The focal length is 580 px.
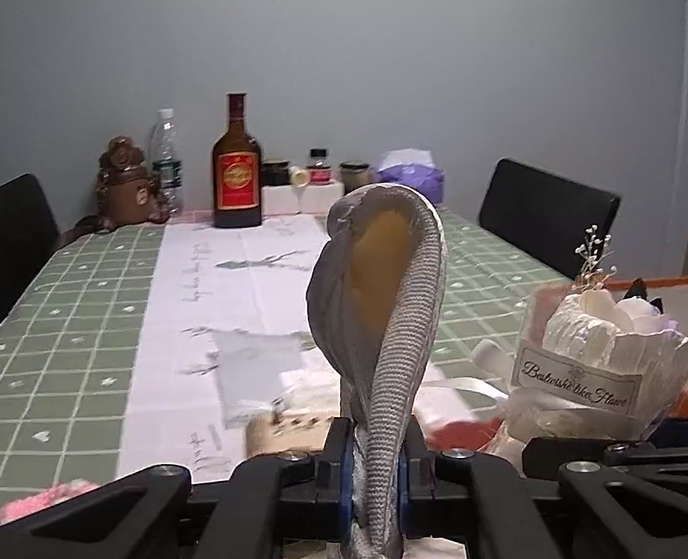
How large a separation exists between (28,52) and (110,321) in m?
0.748

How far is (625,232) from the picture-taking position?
152.0 cm

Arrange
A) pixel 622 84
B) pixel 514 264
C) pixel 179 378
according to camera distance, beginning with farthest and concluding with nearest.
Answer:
pixel 622 84 → pixel 514 264 → pixel 179 378

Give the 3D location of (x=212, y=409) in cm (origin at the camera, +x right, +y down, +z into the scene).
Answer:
(-11.5, 11.2, 48.4)

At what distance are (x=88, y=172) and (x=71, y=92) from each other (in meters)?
0.177

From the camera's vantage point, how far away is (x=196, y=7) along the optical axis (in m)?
1.079

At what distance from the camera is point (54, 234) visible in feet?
3.250

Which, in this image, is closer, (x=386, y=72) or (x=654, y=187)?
(x=386, y=72)

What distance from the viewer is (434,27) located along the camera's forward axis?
1.211 metres

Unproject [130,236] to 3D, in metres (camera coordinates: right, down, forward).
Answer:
(-0.399, -0.081, 1.024)

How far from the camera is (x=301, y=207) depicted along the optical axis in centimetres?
118.1

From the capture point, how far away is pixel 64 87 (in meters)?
1.061

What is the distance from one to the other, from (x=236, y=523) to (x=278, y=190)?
3.646ft

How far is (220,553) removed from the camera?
7.0 cm

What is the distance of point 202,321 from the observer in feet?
2.181

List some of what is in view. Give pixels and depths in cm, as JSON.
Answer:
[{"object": "pale terry towel", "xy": [377, 302], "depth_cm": 12.9}, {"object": "green checked table", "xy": [14, 363], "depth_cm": 54.2}]

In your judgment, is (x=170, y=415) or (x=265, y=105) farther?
(x=265, y=105)

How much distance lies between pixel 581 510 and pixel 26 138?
49.98 inches
